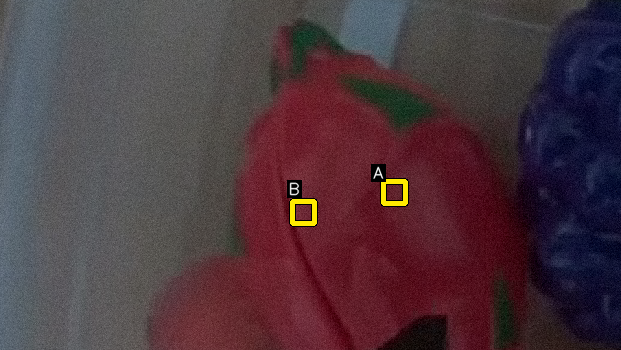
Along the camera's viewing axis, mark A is 4.7 inches out.
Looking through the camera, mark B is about 4.8 inches away.
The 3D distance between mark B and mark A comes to 0.6 inches.
